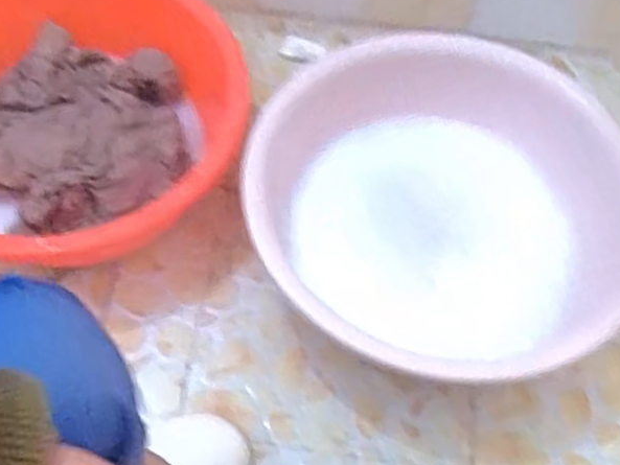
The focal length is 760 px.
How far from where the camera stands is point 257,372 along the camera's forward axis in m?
0.826

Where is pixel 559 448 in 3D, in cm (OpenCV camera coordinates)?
(25.3, 22.0, 80.4)

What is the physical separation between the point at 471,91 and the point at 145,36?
1.317 feet

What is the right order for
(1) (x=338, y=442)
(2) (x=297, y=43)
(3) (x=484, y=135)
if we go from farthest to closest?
(2) (x=297, y=43)
(3) (x=484, y=135)
(1) (x=338, y=442)

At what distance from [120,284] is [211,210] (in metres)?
0.137

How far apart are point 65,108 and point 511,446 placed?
64.3cm

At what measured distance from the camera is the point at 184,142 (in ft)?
3.043

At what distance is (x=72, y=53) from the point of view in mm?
934

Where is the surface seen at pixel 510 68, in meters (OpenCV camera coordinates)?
(0.220, -0.182, 0.851)

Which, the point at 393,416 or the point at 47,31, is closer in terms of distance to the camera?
the point at 393,416

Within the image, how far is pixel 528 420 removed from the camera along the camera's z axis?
0.815m

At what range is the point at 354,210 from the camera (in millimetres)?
901

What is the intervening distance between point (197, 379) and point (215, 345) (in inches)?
1.68

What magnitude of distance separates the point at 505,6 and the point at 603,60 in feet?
0.510

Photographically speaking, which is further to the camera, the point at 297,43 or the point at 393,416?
the point at 297,43

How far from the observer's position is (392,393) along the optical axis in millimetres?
818

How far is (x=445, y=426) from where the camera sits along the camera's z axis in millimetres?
804

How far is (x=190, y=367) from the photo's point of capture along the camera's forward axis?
0.826m

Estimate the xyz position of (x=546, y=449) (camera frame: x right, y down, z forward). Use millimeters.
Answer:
(239, 222, 804)

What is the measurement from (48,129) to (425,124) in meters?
0.450

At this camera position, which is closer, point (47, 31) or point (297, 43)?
point (47, 31)

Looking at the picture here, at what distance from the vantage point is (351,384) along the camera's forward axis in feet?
2.702

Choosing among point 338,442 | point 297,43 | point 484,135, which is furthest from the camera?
point 297,43
